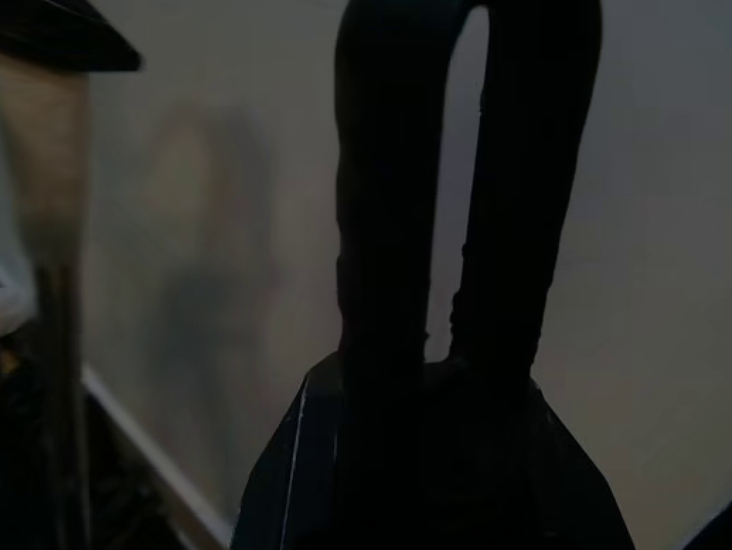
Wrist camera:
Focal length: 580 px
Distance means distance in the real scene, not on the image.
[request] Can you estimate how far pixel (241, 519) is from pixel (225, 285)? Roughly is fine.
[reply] 0.41 meters
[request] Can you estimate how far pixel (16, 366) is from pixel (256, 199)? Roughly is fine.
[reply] 0.59 meters
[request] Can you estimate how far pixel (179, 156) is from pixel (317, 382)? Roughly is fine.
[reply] 0.40 meters
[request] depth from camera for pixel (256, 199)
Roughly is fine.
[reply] 0.40 meters
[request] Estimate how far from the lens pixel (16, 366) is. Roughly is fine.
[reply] 0.79 meters
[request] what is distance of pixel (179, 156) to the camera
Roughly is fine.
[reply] 0.44 meters
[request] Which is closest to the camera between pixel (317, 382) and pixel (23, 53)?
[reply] pixel (317, 382)
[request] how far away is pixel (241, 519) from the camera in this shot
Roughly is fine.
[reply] 0.07 meters
